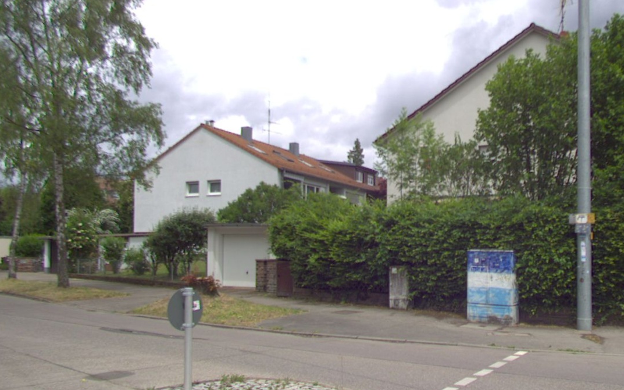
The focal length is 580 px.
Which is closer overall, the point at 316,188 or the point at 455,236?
the point at 455,236

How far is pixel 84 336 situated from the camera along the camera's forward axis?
1185cm

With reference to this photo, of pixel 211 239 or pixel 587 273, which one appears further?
pixel 211 239

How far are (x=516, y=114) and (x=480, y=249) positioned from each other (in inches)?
160

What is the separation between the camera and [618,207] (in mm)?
11766

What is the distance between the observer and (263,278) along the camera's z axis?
2165 centimetres

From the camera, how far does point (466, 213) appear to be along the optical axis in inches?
528

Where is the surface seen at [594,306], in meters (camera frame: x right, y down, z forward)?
(6.07, 2.32, 11.74)

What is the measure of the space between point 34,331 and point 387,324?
7.35 metres

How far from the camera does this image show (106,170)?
2448 cm

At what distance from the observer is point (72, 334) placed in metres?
12.2

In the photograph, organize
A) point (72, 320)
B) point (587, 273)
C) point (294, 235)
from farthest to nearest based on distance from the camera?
point (294, 235) > point (72, 320) > point (587, 273)

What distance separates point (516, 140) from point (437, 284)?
158 inches

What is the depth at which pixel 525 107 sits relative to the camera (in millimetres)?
14746

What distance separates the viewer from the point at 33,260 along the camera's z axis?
1757 inches

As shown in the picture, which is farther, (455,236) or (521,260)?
(455,236)

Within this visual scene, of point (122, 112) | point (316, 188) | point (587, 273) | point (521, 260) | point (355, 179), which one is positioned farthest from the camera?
point (355, 179)

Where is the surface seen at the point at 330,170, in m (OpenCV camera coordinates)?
(1.88, -2.15, 54.39)

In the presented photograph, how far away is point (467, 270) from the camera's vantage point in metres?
13.6

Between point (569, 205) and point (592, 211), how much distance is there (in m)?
0.87

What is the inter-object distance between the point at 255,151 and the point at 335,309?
2843 centimetres

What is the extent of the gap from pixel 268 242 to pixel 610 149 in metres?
14.0

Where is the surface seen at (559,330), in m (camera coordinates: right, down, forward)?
(5.38, 2.87, 11.95)
